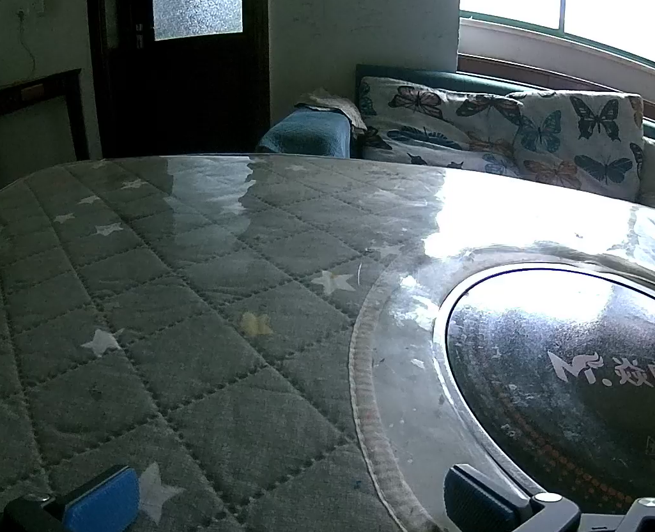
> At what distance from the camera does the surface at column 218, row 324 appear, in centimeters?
24.5cm.
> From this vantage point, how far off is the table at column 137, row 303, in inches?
10.4in.
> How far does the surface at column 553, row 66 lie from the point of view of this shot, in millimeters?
2333mm.
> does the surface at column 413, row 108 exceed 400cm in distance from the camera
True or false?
False.
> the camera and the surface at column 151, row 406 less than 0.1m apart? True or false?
False.
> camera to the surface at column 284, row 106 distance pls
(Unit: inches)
81.0in.
